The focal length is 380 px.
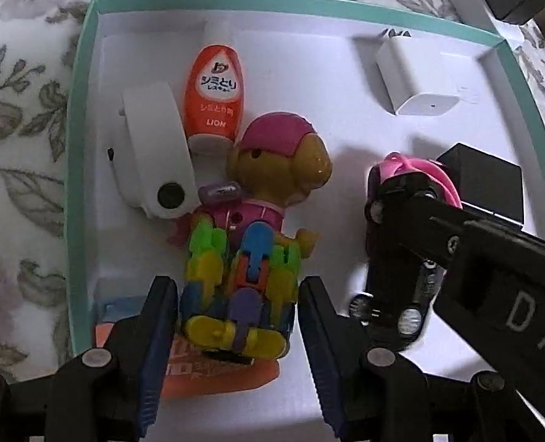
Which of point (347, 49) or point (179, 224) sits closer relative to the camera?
point (179, 224)

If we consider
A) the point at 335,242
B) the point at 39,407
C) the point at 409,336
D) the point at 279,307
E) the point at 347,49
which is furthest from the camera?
the point at 347,49

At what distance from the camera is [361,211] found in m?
0.188

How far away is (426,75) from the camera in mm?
192

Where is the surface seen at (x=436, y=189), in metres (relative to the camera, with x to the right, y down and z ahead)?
(0.076, -0.013, 0.165)

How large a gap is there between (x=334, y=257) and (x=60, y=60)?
0.576 feet

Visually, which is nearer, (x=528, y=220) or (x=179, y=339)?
(x=179, y=339)

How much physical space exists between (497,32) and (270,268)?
10.71 inches

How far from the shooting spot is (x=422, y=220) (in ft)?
0.388

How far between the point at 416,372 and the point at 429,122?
7.10 inches

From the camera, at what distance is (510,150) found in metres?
0.235

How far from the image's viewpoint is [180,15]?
17.6 centimetres

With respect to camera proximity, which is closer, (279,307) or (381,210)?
(279,307)

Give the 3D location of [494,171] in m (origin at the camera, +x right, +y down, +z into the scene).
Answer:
(0.126, -0.025, 0.186)

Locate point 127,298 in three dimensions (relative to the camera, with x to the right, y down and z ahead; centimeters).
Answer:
(-5.6, 3.1, 13.8)

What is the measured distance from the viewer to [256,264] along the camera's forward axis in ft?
0.374

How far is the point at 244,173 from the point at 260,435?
0.116m

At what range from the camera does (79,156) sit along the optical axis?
13.8cm

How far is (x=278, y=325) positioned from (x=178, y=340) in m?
0.042

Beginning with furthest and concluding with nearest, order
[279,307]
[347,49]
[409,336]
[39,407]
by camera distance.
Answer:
[347,49] → [409,336] → [279,307] → [39,407]

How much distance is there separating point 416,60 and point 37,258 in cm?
22.2

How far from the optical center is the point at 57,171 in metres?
0.155

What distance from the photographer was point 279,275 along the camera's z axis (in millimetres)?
118
